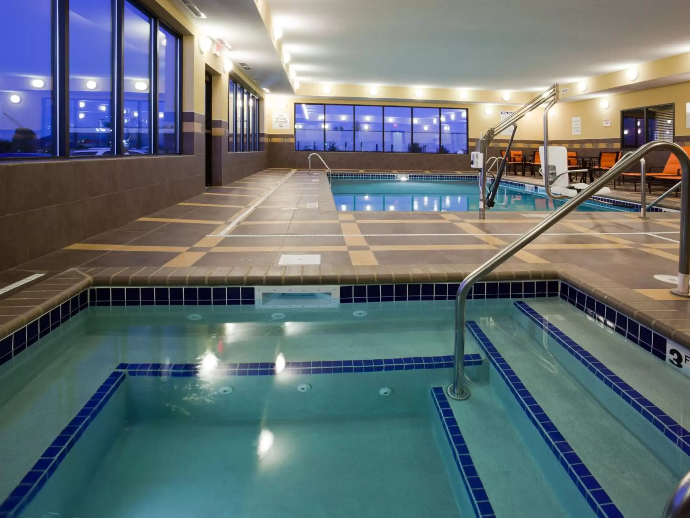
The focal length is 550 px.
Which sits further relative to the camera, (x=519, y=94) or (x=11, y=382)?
(x=519, y=94)

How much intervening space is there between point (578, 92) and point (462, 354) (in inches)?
501

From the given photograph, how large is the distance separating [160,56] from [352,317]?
4742mm

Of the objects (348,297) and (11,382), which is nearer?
(11,382)

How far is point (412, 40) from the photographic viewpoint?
29.4 feet

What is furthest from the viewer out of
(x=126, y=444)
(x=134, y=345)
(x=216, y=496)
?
(x=134, y=345)

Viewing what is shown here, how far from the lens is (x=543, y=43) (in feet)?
29.2

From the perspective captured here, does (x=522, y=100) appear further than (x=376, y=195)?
Yes

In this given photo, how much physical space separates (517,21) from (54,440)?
25.6 feet

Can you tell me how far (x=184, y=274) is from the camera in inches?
112

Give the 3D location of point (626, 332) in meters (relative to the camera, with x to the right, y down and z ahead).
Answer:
(1.18, 0.31, 2.27)

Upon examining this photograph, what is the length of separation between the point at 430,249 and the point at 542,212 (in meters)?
2.97

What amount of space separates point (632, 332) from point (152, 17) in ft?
18.4

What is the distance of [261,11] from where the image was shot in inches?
251

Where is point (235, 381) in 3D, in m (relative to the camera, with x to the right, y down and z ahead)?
(-0.41, 0.46, 2.06)

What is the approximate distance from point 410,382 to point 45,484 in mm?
1204

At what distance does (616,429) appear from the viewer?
1.63 metres

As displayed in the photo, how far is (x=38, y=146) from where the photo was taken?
363 cm

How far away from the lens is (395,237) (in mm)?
4127

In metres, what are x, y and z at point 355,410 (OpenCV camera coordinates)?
(0.04, 0.53, 1.92)

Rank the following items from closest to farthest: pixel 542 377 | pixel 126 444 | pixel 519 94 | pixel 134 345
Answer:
1. pixel 126 444
2. pixel 542 377
3. pixel 134 345
4. pixel 519 94

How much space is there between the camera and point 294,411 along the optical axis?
1.89 meters

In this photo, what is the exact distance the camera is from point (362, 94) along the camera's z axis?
14.6 meters
